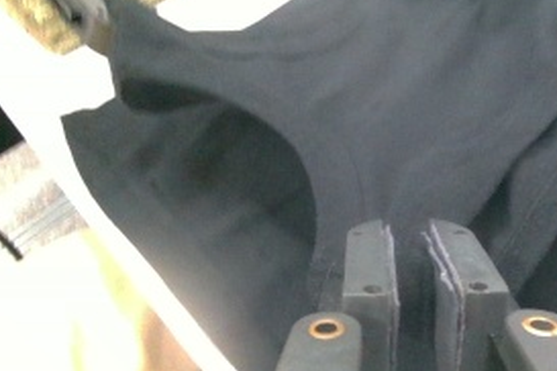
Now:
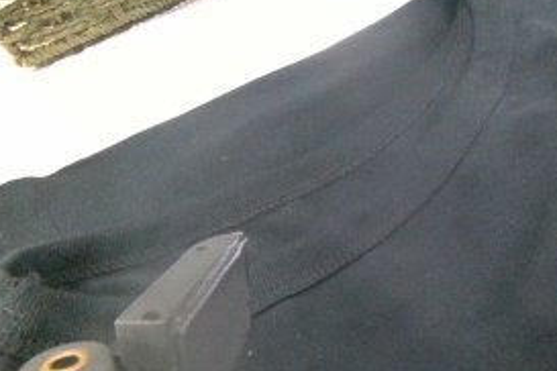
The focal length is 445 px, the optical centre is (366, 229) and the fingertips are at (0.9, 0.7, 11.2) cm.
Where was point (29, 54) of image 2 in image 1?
[57, 47]
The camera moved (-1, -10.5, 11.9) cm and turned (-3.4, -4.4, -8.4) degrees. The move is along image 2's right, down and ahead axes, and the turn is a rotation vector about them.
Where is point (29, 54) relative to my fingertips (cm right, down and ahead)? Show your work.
Match in image 1: (57, 47)
Lens distortion: small
With the camera's turn undone = (57, 47) rotated by (3.4, 4.4, 8.4) degrees = (128, -16)
Shift in x = 128 - 29 = 99 px
Pixels from centre = 128 - 366 = -238 px
Depth = (focal length * move right - pixels from centre * move ahead) / shift = (445 * (-1) - (-238) * 11.9) / 99 = (-445 - (-2832.2)) / 99 = 2387.2 / 99 = 24.1 cm
Right of the camera ≈ -18.5 cm
Down from the camera ≈ -9.6 cm
Offset = (right, down, depth) - fingertips = (-18.5, -9.6, 24.1) - (0.9, 0.7, 11.2) = (-19.4, -10.3, 12.9) cm
Between the fingers? no
